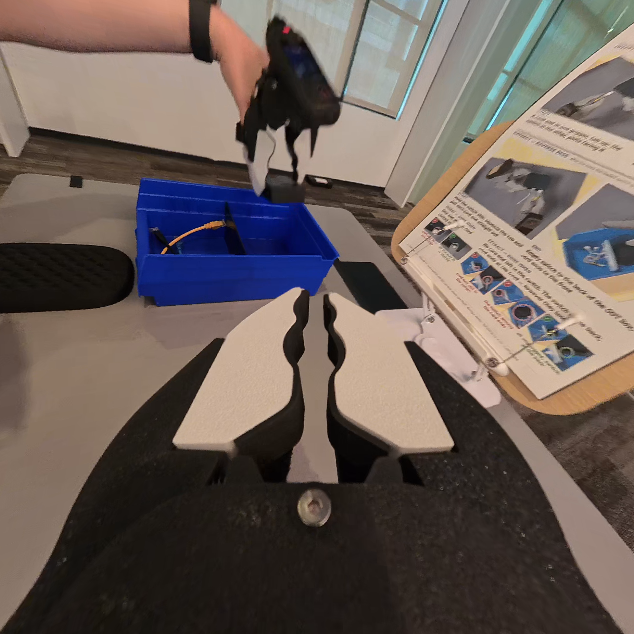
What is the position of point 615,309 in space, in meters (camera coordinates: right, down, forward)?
(0.289, -0.007, 0.268)

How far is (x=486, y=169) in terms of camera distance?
0.377 meters

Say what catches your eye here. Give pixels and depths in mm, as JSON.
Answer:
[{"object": "switch", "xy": [284, 192], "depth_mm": 399}, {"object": "blue divided bin", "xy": [233, 272], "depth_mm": 402}, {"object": "grey table", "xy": [76, 361], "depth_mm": 322}, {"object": "instruction board", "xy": [542, 236], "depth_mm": 320}]

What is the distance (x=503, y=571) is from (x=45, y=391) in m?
0.405

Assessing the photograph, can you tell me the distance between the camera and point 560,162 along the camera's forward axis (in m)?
0.320

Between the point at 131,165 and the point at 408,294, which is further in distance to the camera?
the point at 131,165

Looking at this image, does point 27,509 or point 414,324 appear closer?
point 27,509

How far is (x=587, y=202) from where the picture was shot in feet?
0.970

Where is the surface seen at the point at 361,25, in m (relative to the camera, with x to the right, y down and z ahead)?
(0.379, -2.490, 2.348)

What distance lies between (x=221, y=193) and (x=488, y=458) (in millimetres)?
564

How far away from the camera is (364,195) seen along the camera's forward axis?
3262 mm

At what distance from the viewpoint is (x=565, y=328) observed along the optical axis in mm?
291

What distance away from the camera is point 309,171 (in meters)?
3.008

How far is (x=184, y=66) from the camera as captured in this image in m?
2.067

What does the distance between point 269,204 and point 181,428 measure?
1.852 feet

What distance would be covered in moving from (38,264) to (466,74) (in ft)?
11.504

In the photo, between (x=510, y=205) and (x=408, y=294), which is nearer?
(x=510, y=205)

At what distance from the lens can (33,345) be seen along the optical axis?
32.0cm
